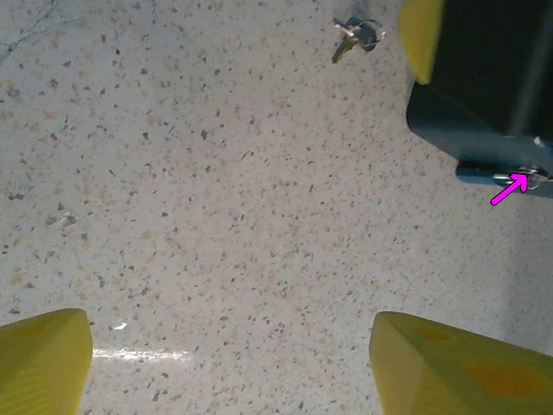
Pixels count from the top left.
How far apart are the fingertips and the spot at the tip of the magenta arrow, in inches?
It measures 10.6 in.
